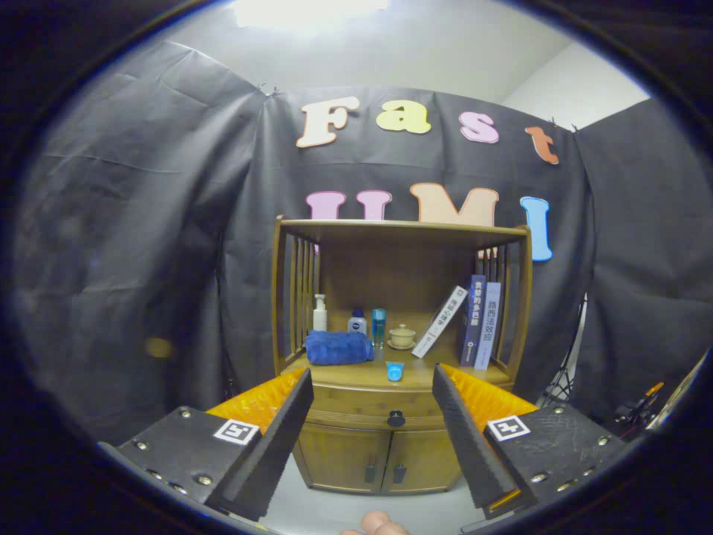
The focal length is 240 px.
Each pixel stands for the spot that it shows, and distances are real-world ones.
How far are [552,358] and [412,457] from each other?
84.4cm

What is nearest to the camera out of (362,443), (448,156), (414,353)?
(362,443)

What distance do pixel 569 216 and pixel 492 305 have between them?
74.5 cm

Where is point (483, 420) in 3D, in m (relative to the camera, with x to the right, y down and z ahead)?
(0.054, 0.076, 0.074)

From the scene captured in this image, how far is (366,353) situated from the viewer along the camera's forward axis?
0.58 meters

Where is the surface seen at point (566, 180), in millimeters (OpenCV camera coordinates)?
(938, -474, 725)

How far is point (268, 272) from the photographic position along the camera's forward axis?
831 millimetres

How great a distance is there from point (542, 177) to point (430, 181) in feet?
1.76

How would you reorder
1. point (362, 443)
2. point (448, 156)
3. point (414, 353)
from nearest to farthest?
point (362, 443), point (414, 353), point (448, 156)

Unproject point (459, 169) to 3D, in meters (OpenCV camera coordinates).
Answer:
(0.368, -0.417, 0.770)

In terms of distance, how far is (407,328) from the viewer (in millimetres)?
776

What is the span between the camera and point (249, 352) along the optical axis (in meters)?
0.81

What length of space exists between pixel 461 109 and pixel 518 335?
39.80 inches

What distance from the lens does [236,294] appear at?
80.5 cm

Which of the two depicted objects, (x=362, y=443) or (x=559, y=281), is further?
(x=559, y=281)

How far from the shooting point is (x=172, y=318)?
2.023 ft

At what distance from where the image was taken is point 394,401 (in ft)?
1.40

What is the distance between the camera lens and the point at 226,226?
2.703 feet

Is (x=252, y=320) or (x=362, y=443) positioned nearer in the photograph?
(x=362, y=443)

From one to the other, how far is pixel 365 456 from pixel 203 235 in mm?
918

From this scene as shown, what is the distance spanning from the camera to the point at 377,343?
28.00 inches

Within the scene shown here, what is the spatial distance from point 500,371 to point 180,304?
3.189 feet
